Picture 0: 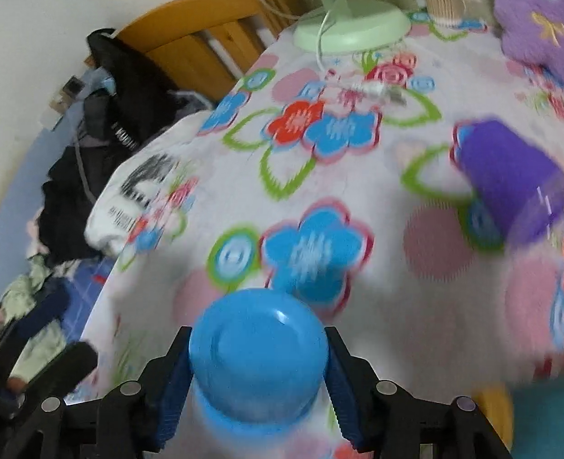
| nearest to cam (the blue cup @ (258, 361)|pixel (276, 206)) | The blue cup @ (258, 361). |
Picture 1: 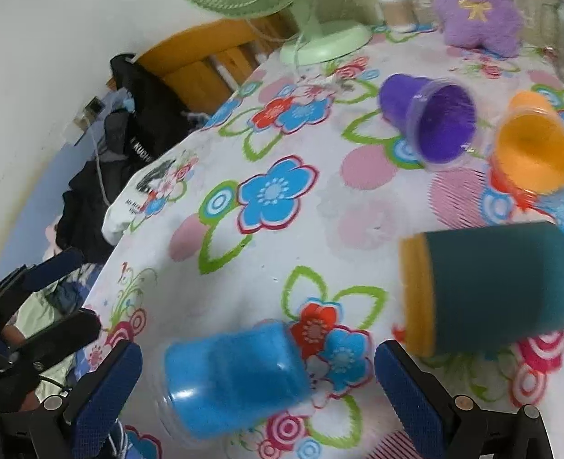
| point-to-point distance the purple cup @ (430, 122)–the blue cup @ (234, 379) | 251 millimeters. |
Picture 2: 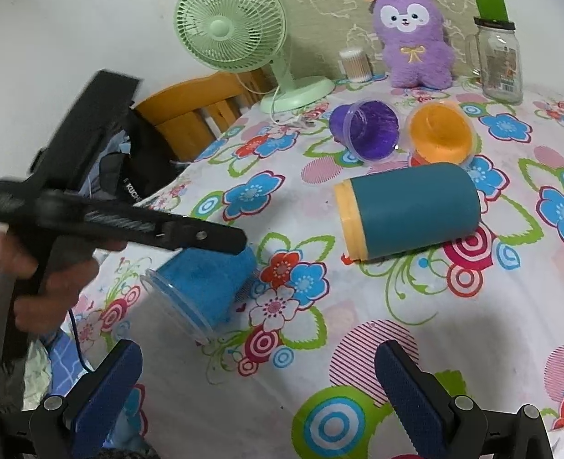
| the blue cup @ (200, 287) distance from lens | 188 millimeters. |
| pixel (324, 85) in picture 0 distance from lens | 286 millimeters. |
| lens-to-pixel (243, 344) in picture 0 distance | 97 millimeters. |
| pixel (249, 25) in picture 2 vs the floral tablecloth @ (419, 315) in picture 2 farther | Pixel (249, 25) in picture 2. |
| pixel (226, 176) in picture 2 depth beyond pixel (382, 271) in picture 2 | 213 millimeters. |
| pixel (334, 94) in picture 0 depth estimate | 273 millimeters. |
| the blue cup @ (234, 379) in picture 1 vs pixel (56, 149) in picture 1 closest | The blue cup @ (234, 379) in picture 1. |
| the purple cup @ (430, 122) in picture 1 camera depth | 214 millimeters. |
